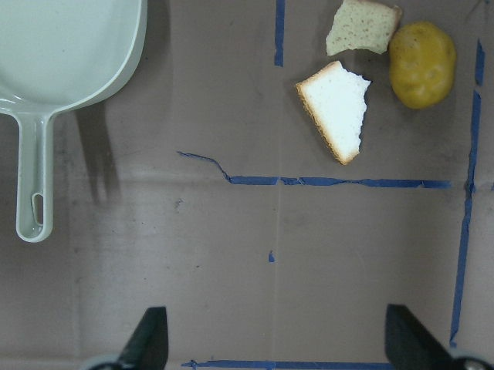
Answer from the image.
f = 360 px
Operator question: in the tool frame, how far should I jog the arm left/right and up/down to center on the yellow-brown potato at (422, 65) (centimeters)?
In gripper coordinates, pointing the fingers straight at the yellow-brown potato at (422, 65) calls for a shift of 17.0 centimeters right and 15.9 centimeters up.
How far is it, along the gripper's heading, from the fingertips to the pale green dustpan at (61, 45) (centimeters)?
The pale green dustpan at (61, 45) is 27.3 centimeters ahead.
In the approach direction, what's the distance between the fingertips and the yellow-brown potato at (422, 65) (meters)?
The yellow-brown potato at (422, 65): 0.236 meters.
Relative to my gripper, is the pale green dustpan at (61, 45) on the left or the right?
left
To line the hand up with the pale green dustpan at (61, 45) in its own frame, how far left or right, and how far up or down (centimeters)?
In the gripper's frame, pointing the fingers straight at the pale green dustpan at (61, 45) calls for a shift of 22.8 centimeters left and 18.9 centimeters up.
